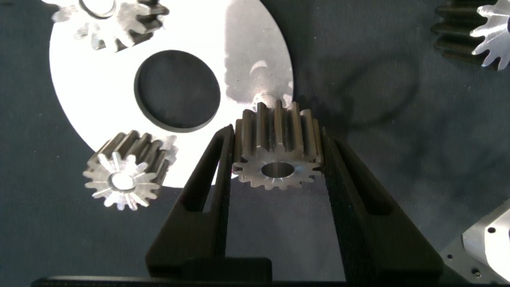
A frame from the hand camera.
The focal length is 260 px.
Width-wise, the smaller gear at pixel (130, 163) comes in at 4 centimetres.
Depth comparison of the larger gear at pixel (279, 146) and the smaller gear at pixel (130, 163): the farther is the smaller gear.
